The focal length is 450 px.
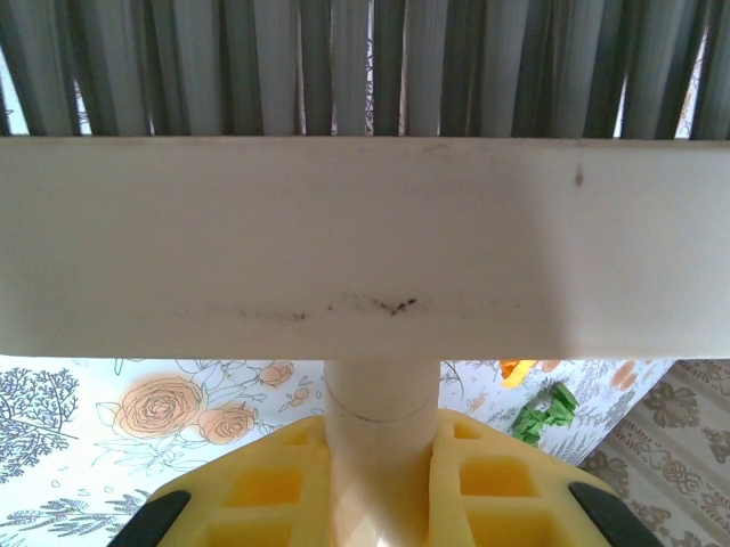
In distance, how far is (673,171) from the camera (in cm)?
5.4

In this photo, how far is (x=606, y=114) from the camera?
0.200 feet

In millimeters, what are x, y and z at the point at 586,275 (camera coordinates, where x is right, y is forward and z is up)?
(28, 57, 0)

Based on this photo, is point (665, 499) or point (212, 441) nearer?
point (212, 441)

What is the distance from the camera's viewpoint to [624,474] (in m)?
0.634

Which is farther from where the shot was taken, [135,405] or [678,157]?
[135,405]

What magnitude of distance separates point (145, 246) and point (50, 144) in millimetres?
16

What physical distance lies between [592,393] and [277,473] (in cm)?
51.8

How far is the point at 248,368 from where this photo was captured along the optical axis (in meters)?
0.225

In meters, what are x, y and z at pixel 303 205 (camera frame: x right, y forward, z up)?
(-0.008, 0.054, 0.008)

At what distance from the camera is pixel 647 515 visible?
1.966ft

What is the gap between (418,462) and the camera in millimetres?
72

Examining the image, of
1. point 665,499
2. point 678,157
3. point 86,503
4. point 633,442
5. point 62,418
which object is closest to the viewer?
point 678,157

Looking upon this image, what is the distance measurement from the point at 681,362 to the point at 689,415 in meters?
0.076

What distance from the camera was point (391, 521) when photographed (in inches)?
2.93

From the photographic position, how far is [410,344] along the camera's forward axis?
5.9cm
